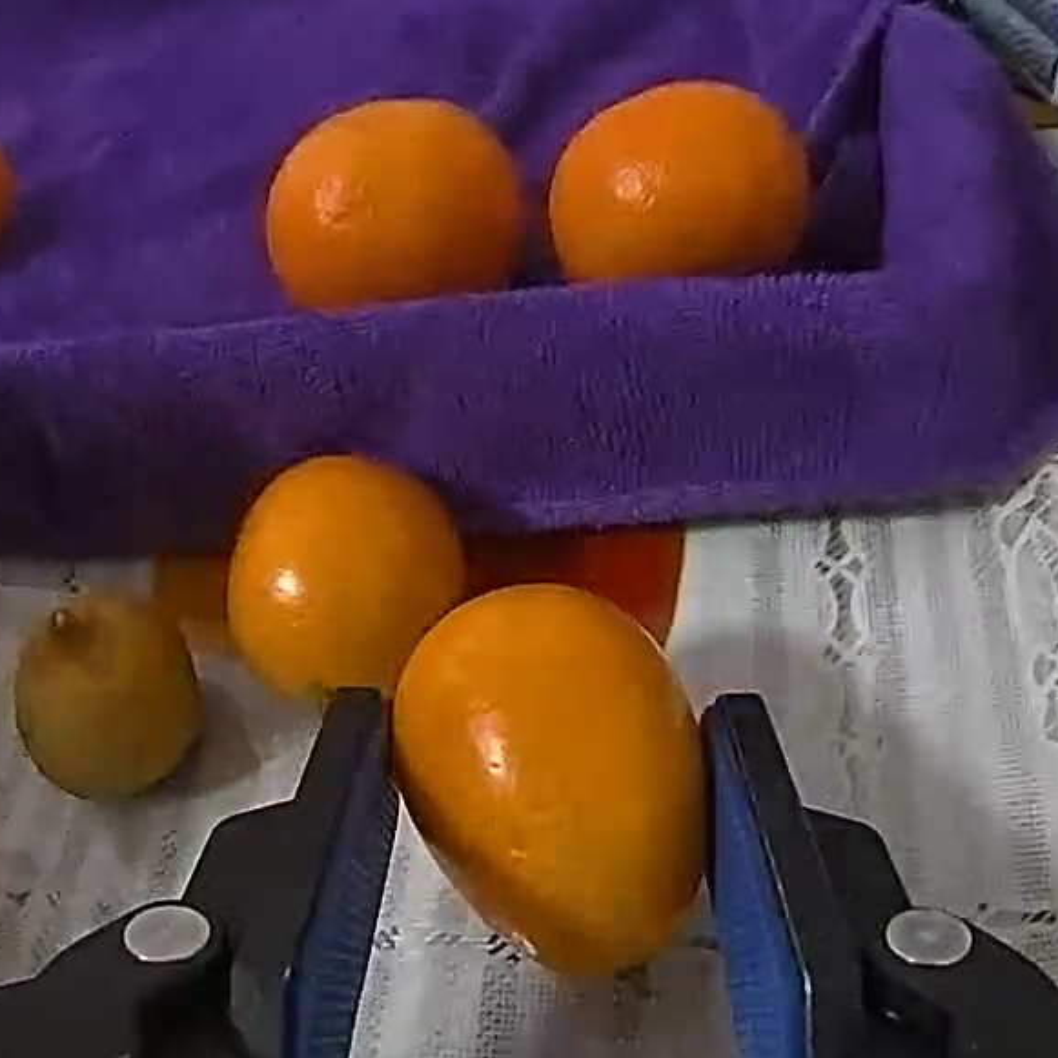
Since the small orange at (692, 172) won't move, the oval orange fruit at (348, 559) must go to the right in the image to meet it.
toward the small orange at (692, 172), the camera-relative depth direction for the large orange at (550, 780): farther
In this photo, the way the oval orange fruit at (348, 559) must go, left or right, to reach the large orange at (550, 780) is right.
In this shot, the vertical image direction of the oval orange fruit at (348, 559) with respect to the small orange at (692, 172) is down.
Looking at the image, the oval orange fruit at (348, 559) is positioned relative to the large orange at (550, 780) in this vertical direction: up.
